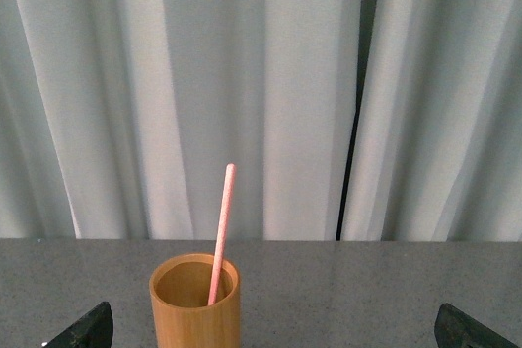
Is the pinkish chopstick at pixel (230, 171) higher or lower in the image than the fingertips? higher
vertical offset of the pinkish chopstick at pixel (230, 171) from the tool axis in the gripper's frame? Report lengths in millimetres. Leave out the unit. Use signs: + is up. -69
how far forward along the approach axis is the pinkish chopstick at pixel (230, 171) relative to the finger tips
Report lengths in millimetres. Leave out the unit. 262
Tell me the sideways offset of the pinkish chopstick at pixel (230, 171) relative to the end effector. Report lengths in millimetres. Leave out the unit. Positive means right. -13
